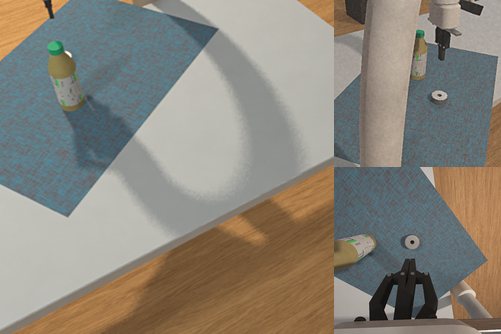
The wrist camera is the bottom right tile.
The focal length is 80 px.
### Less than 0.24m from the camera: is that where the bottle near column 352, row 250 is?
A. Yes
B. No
A

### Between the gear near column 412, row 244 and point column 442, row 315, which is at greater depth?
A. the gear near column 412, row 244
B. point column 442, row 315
B

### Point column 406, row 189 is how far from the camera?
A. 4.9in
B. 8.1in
B

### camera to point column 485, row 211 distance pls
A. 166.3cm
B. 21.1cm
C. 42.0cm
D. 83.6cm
D

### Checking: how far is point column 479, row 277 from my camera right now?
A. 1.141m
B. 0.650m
A

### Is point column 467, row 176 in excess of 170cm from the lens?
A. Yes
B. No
B

